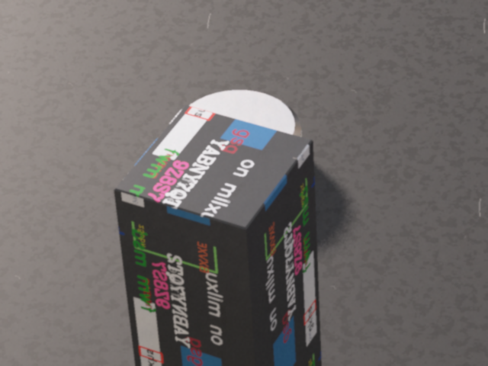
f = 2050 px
How much is the distance from the surface at (219, 103) to the surface at (263, 189)?
[A] 0.69 m
[B] 0.34 m
[B]
Depth of the surface at (369, 46) from the viewer?
[A] 1.44 m
[B] 0.86 m
[C] 2.42 m
[D] 4.05 m
[A]
Out of the surface at (263, 189) and the surface at (150, 125), which one is the farther away?
[A] the surface at (150, 125)
[B] the surface at (263, 189)
[A]
Guess how far the surface at (487, 24) is from the lens.
[A] 0.78 m
[B] 1.46 m
[B]
